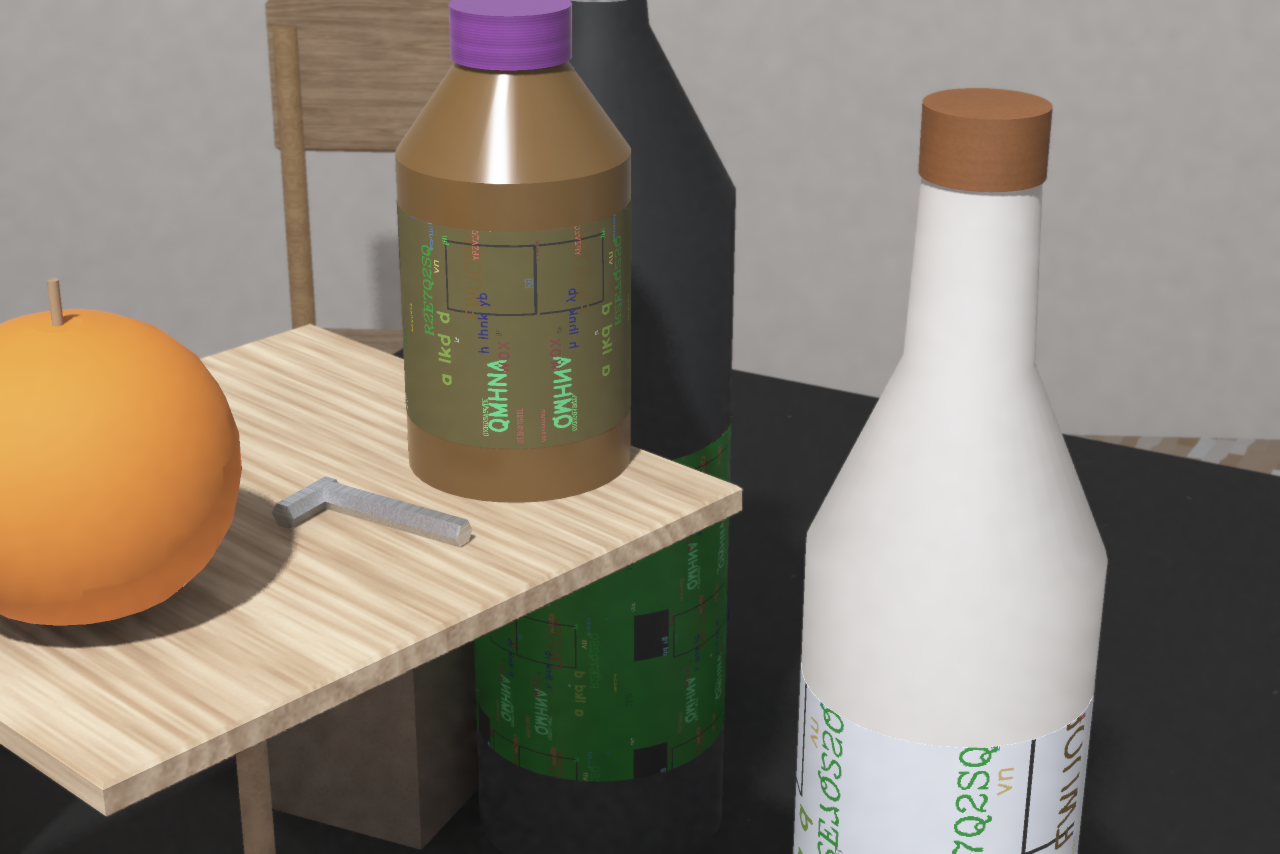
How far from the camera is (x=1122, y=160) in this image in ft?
10.179

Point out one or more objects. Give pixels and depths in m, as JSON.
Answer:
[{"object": "bottle", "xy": [956, 542], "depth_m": 0.484}]

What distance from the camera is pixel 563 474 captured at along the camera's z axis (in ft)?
1.697

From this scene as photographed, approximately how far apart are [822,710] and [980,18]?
2.643 meters

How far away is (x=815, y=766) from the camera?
527 millimetres

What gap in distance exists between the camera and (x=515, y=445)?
1.676ft

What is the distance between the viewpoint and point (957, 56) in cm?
305.4

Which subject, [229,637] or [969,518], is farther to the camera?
[969,518]

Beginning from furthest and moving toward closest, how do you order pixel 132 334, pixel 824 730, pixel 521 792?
pixel 521 792 > pixel 824 730 > pixel 132 334

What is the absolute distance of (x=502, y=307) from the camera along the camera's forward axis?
497 mm

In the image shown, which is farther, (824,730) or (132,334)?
(824,730)

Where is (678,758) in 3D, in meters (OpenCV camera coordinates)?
(0.013, 0.112, 0.690)

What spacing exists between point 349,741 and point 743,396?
1.452ft

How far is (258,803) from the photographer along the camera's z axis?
0.549m

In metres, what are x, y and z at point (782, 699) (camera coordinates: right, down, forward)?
(0.057, 0.108, 0.810)

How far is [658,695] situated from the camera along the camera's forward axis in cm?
67.5

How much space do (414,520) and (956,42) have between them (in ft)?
8.761

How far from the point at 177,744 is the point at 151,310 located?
9.731 feet
